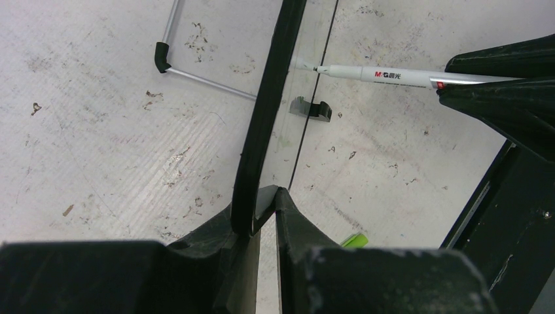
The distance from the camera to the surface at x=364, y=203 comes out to 303 millimetres.
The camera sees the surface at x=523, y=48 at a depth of 139 millimetres.
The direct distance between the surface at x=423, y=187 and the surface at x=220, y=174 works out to 225 millimetres.
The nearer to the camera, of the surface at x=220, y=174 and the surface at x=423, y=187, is the surface at x=220, y=174.
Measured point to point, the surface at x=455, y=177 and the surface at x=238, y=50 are 282 millimetres apart.
